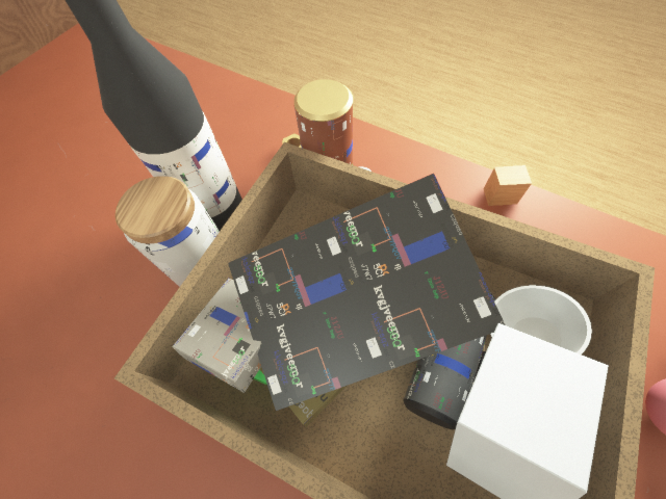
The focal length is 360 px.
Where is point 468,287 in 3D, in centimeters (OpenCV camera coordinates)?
(10.7, 3.0, 28.3)

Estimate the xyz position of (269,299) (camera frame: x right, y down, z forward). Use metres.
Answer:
(-0.056, 0.044, 0.316)

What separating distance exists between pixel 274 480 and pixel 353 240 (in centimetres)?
23.6

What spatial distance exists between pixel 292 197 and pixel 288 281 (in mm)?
194

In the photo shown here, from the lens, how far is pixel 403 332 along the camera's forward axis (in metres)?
0.29

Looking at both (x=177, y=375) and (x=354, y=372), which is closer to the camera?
(x=354, y=372)

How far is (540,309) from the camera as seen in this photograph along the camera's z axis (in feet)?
1.16

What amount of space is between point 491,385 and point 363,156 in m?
0.36

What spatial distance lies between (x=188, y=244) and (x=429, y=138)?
152.1 centimetres

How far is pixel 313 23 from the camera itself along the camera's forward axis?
2.12 meters

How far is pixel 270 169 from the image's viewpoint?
0.41 metres

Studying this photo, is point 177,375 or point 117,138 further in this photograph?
point 117,138

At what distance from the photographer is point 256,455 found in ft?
0.91

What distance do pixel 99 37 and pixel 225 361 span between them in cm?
26.2

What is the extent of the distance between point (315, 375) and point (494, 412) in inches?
5.39

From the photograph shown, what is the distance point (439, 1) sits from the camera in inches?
85.40

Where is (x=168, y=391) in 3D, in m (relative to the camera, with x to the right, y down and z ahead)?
(-0.140, 0.121, 0.305)

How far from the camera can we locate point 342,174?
411mm

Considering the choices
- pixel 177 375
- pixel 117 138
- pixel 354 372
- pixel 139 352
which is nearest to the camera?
pixel 354 372

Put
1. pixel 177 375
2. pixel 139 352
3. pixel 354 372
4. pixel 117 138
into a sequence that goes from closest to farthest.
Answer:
1. pixel 354 372
2. pixel 139 352
3. pixel 177 375
4. pixel 117 138

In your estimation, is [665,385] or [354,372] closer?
[354,372]

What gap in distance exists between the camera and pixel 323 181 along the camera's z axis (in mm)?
442

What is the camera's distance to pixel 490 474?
0.25 meters
